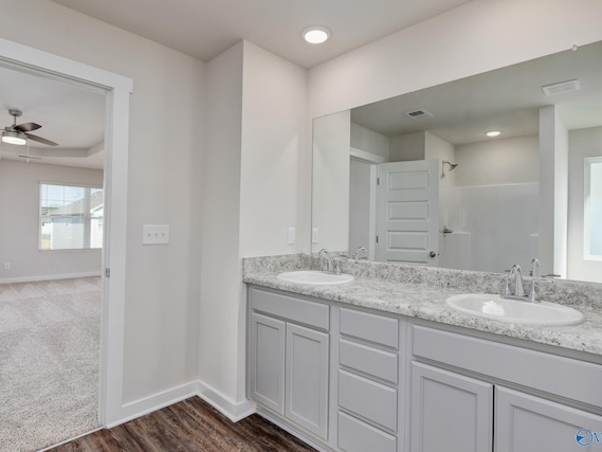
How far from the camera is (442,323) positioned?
1378 mm

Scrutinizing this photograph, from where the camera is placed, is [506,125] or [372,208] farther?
[372,208]

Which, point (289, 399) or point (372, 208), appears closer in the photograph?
point (289, 399)

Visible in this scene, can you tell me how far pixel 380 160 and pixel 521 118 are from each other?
82cm

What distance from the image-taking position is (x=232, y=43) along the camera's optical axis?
89.0 inches

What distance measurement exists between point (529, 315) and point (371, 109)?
1.47 meters

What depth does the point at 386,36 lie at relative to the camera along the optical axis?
7.03ft

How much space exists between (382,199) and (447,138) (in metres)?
0.54

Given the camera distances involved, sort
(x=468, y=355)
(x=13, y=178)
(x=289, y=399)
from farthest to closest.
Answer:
(x=13, y=178) > (x=289, y=399) > (x=468, y=355)

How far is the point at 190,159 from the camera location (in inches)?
96.1

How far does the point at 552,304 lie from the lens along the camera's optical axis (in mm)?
1517

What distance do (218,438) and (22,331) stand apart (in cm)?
311

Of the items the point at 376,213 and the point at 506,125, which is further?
the point at 376,213

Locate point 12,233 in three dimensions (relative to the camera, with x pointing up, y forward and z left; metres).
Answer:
(-0.14, 6.55, 5.43)

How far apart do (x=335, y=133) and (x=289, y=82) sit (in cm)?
50

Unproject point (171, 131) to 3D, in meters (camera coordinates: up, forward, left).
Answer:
(0.63, 2.34, 0.87)

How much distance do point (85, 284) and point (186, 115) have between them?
5610mm

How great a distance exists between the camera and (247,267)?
7.29 ft

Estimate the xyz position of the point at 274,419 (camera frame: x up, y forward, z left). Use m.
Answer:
(-1.18, 2.13, 0.16)

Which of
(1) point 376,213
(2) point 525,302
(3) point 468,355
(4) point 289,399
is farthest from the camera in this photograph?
(1) point 376,213

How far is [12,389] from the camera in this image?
2472 millimetres

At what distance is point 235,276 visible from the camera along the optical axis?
7.27ft

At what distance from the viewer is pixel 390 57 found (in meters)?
2.14
